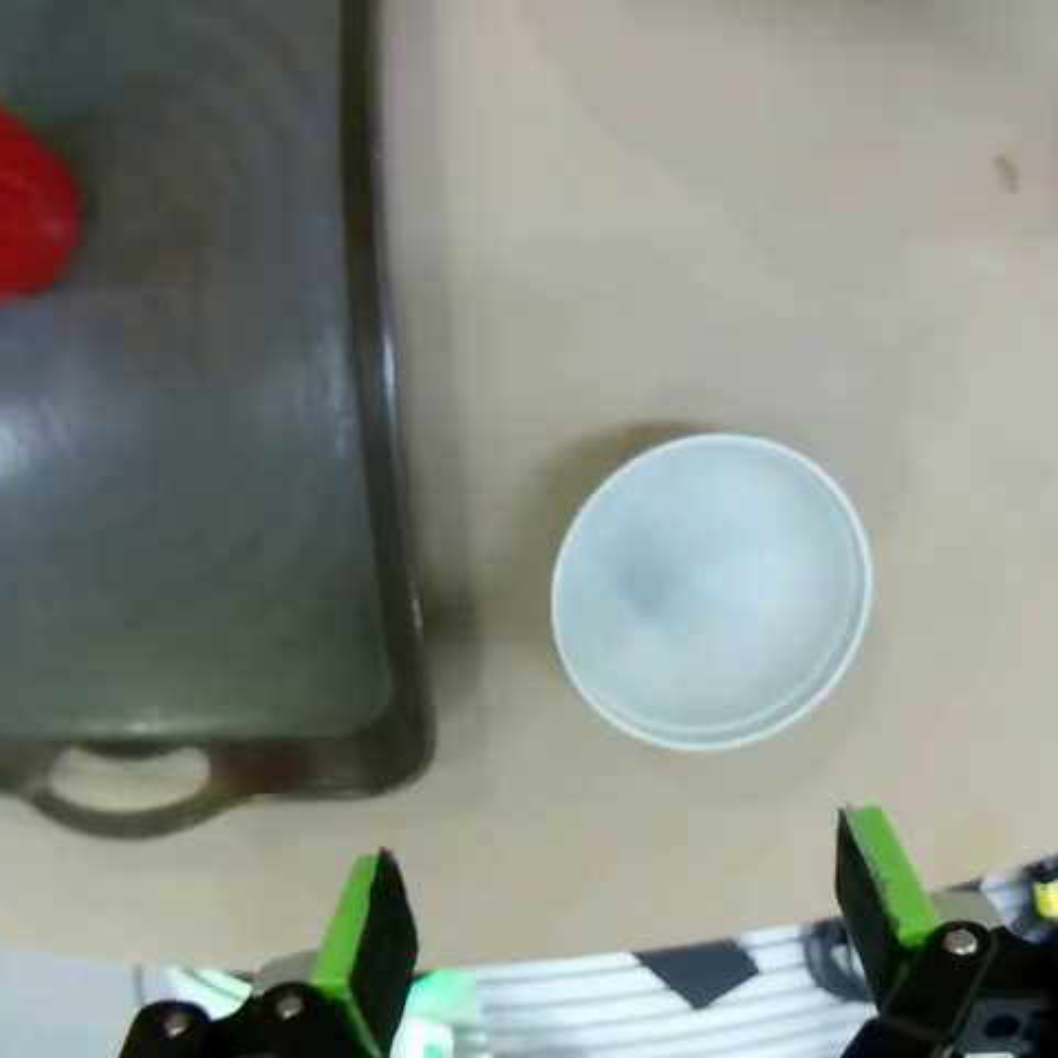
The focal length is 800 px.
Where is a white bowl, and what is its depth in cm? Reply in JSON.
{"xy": [710, 578], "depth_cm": 30.1}
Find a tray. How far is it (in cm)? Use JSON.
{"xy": [144, 552], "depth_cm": 28.4}
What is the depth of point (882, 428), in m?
0.302
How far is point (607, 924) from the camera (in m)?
0.356
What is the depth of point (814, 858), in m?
0.350
